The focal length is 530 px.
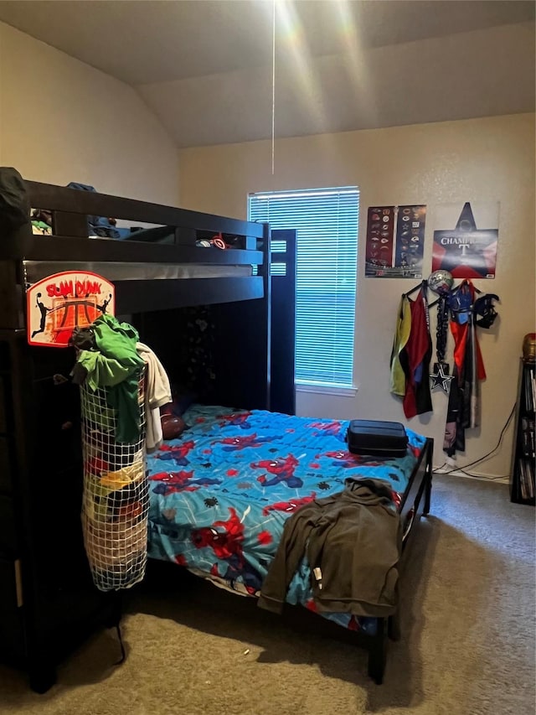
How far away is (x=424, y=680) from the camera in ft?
6.34

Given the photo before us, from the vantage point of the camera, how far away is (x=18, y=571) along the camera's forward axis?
5.75 feet

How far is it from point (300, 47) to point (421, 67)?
0.76 metres

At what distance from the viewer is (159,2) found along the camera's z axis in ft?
8.87

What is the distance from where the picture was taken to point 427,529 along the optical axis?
306cm

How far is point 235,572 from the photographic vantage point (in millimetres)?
2102

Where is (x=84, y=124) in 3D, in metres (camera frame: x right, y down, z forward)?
(-1.18, -1.49, 3.37)

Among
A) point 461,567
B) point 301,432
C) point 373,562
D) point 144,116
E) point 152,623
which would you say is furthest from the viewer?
point 144,116

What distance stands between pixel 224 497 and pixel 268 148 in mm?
2878

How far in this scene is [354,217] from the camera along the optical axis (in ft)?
13.1

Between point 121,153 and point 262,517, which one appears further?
point 121,153

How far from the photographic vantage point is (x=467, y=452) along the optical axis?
382 cm

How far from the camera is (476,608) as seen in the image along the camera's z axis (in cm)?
235

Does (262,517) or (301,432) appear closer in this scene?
(262,517)

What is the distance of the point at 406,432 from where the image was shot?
3012 mm

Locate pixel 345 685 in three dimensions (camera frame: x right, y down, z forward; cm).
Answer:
(28, 118, 190)

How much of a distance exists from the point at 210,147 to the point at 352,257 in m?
1.47

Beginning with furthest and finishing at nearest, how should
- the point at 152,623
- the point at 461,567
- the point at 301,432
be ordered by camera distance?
the point at 301,432 > the point at 461,567 > the point at 152,623

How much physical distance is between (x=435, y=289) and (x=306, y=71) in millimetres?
1694

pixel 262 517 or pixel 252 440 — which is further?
pixel 252 440

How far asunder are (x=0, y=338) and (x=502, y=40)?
10.0 feet

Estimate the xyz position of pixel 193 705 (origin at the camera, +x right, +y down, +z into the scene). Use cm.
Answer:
(-25, 119, 181)

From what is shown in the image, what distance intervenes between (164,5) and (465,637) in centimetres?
331
